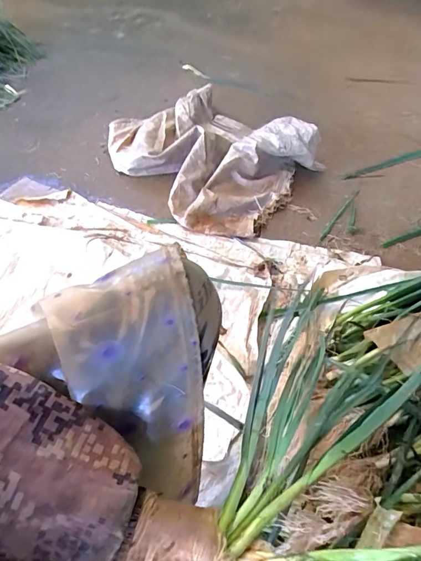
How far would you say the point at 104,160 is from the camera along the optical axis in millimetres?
1158

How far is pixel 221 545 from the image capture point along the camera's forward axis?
1.020ft

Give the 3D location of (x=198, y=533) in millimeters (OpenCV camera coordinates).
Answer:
(-9, 195, 308)

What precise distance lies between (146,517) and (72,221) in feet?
2.684

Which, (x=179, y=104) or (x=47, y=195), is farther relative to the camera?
(x=179, y=104)

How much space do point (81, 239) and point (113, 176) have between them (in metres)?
0.267

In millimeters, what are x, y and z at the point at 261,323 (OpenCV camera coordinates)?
(104, 89, 816)

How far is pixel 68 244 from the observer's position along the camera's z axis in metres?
0.948

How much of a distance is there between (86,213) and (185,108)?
442mm

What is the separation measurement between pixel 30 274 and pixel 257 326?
526mm

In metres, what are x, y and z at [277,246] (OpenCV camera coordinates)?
(0.164, -0.083, 0.969)

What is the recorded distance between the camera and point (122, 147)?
1.156 metres

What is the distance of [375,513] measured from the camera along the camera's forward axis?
43.0cm

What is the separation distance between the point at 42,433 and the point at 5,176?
1.054 meters

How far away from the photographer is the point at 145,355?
0.345m

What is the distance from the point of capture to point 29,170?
3.877ft

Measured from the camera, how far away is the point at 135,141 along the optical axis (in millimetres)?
1152

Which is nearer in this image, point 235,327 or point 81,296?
point 81,296

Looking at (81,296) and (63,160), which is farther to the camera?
(63,160)

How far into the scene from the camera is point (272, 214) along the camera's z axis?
3.349ft

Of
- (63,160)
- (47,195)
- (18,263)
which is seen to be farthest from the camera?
(63,160)

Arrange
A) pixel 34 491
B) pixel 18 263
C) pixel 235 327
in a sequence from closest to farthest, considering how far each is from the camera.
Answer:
pixel 34 491, pixel 235 327, pixel 18 263

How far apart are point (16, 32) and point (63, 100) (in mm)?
455
